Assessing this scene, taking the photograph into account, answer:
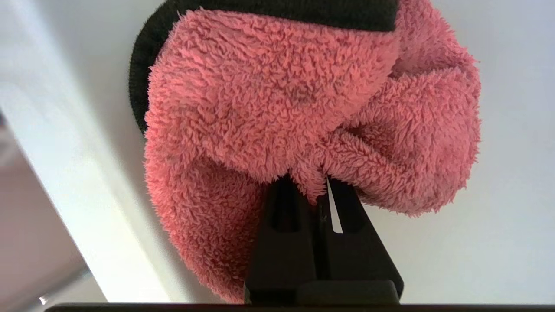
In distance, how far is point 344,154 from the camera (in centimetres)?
9.5

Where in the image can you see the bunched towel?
[282, 108]
